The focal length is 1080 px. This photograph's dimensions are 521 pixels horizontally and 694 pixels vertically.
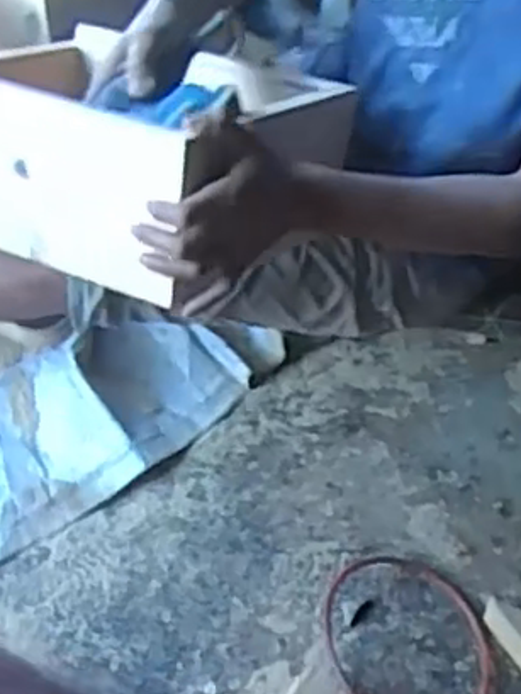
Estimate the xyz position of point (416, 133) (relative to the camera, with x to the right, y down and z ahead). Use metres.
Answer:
(0.152, -0.208, 1.076)

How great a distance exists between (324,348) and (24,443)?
0.38 metres

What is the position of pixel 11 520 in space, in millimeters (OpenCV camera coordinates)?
(-280, 194, 1197)

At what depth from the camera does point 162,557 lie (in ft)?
3.86

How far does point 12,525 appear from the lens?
1.19 m

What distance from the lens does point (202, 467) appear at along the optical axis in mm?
1250

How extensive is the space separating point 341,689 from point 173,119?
58.3cm

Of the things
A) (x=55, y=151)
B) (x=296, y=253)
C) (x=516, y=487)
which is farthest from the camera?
(x=516, y=487)

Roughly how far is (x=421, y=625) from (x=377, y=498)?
0.16 meters

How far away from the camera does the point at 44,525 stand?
47.07 inches

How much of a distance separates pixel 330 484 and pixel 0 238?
491mm

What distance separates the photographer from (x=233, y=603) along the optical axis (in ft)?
3.79

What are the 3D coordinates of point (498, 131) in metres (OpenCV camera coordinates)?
(0.218, -0.197, 1.016)

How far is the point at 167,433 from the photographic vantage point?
1.26m

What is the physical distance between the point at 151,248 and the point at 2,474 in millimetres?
457

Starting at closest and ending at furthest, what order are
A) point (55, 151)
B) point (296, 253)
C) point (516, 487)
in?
1. point (55, 151)
2. point (296, 253)
3. point (516, 487)

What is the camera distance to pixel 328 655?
1116mm

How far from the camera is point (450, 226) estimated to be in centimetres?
99.2

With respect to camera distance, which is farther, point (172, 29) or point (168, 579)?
point (168, 579)

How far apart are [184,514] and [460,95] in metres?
0.53

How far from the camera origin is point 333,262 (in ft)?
3.67

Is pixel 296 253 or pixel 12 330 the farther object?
pixel 12 330
